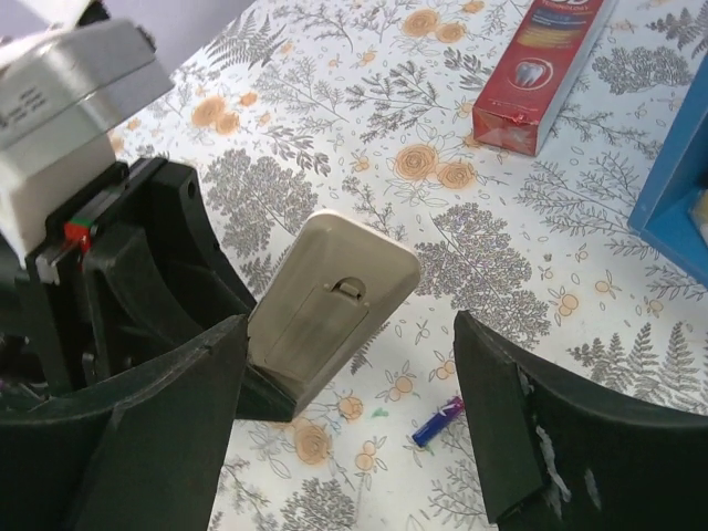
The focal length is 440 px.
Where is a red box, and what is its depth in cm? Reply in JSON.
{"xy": [520, 102], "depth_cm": 33.5}
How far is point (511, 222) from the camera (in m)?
0.34
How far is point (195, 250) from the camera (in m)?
0.19
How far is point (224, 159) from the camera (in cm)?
47.8
